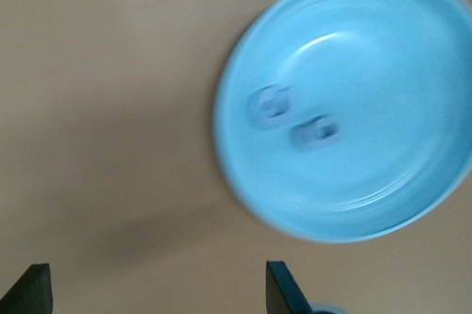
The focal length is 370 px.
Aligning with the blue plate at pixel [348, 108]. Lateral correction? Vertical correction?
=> 14.0 cm to the right, then 6.7 cm up
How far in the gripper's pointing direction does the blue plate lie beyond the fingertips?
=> 12.3 cm
